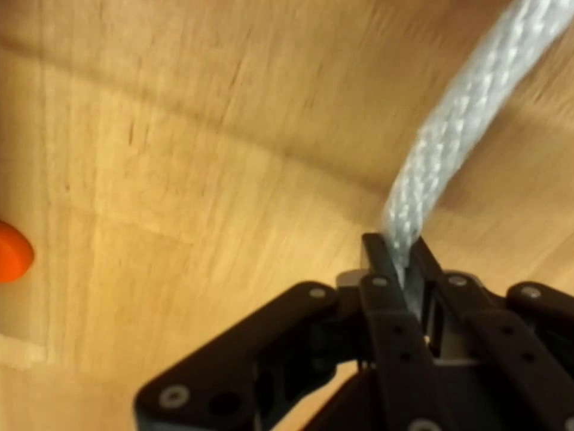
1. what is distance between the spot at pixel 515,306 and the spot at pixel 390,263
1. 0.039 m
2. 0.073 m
1.
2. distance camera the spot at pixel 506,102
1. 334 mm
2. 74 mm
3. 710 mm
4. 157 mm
4.
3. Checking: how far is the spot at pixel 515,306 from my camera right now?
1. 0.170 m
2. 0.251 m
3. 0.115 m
3.
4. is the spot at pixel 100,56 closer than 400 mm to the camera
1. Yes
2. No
1.
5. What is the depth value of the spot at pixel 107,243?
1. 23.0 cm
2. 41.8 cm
1.
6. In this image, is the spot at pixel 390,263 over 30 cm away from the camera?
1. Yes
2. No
2.
